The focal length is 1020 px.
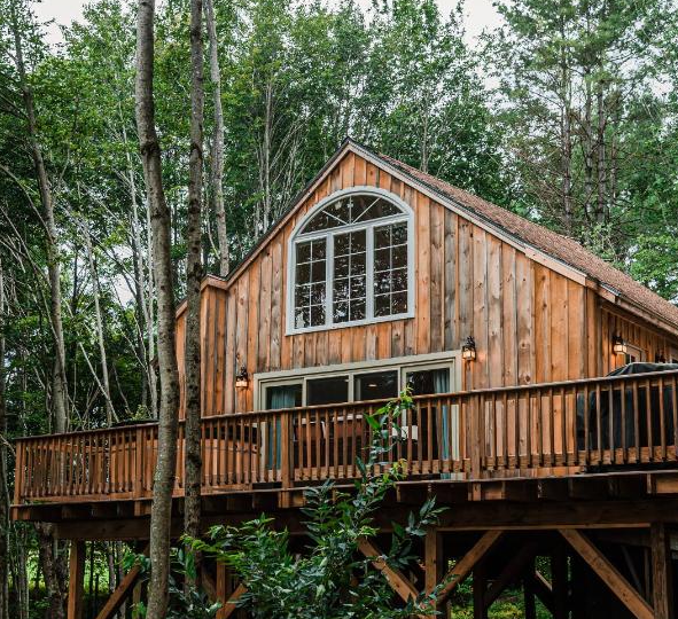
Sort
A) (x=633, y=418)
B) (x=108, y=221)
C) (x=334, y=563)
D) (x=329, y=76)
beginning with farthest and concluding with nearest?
(x=329, y=76)
(x=108, y=221)
(x=633, y=418)
(x=334, y=563)

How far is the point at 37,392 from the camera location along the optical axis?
23.5 m

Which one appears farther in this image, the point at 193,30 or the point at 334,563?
the point at 193,30

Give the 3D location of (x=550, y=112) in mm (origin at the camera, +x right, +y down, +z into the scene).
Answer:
(6294, -5866, 30766)

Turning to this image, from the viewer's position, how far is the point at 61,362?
19680 millimetres

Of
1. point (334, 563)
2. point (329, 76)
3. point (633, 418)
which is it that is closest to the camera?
point (334, 563)

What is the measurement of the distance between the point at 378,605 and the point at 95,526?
7348 mm

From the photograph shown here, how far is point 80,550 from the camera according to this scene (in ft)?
47.4

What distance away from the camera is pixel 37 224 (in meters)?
24.6

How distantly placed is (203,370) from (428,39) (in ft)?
63.2

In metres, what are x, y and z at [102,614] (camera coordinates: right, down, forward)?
(-3.21, 4.16, 13.69)

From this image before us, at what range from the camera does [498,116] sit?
103ft

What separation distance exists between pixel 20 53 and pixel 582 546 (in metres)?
15.5

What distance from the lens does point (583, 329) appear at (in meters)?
12.3

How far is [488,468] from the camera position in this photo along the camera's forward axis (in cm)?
1064

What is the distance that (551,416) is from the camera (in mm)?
10321

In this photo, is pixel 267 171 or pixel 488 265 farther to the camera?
pixel 267 171

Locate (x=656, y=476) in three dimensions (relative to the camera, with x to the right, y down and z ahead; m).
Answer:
(2.99, 1.57, 9.63)

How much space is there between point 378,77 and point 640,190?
8808 millimetres

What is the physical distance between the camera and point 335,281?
15.0m

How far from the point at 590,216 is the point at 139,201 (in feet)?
42.7

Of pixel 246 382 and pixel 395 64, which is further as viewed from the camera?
pixel 395 64

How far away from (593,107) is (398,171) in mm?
17668
